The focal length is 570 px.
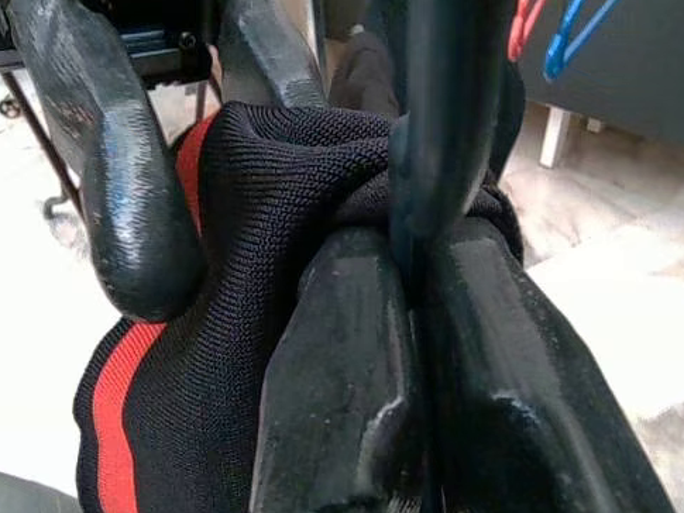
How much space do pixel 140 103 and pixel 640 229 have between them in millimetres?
1197

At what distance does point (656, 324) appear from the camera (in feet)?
3.16

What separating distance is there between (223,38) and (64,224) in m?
1.37

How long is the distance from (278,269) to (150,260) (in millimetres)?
19

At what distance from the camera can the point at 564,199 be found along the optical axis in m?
1.21

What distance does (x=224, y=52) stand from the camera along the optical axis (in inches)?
5.53

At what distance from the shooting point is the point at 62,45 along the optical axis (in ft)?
0.36

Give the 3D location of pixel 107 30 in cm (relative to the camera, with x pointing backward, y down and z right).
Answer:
(-11.3, -4.5, -4.7)

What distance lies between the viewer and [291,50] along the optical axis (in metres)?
0.13

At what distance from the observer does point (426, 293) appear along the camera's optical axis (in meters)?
0.07

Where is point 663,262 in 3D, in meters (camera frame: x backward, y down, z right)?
(-1.050, 0.012, 0.602)

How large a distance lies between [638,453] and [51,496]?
33.7cm

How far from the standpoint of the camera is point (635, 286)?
3.351 ft

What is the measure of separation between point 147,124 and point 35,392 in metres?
1.05

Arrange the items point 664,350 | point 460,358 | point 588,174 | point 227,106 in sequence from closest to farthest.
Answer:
point 460,358, point 227,106, point 664,350, point 588,174

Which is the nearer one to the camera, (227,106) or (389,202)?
(389,202)

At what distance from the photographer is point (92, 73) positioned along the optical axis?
10.6cm

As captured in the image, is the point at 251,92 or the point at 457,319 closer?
the point at 457,319

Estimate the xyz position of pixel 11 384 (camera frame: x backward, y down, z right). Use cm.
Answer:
(-99.9, 22.7, -58.6)

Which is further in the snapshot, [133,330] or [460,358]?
[133,330]

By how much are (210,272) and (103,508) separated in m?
0.09

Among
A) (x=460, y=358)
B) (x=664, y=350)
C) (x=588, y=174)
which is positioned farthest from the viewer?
(x=588, y=174)

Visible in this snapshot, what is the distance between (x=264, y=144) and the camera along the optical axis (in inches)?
3.67
